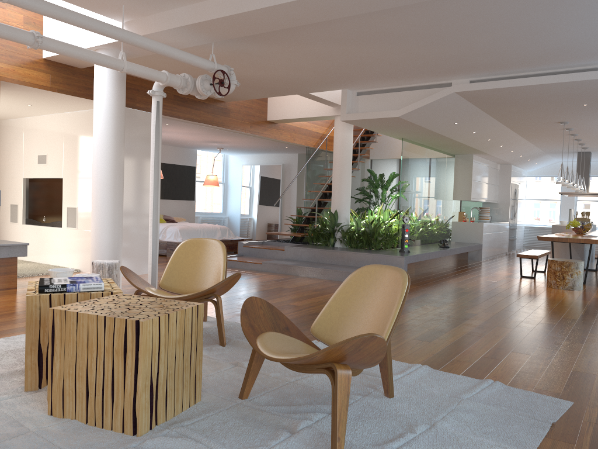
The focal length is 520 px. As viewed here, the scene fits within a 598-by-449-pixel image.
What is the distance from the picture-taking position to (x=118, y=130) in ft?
18.2

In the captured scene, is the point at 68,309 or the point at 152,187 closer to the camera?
the point at 68,309

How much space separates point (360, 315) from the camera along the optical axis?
2.74 m

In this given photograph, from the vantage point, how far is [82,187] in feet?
24.0

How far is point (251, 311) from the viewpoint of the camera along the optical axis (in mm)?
2749

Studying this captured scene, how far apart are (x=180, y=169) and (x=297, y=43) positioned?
780 cm

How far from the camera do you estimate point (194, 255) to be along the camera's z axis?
4.38 metres

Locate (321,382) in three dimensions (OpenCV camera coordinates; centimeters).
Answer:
(13, 94, 307)

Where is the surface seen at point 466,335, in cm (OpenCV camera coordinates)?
(141, 94, 436)

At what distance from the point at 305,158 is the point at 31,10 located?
9.79 metres

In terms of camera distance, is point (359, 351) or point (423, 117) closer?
point (359, 351)

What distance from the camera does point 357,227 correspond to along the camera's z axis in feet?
28.7

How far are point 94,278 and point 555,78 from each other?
5321mm

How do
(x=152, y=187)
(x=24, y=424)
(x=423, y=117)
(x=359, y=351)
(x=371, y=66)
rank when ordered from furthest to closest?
(x=423, y=117) > (x=371, y=66) > (x=152, y=187) > (x=24, y=424) > (x=359, y=351)

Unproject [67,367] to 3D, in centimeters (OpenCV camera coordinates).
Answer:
(-108, 67, 242)

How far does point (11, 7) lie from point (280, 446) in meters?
5.63

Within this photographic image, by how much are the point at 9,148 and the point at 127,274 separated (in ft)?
19.1

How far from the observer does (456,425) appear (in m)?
2.52

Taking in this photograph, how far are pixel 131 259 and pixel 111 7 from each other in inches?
136

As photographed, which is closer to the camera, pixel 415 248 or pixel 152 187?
pixel 152 187

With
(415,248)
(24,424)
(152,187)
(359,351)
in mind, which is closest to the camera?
(359,351)

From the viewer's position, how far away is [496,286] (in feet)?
23.9

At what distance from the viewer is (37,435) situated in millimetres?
2232
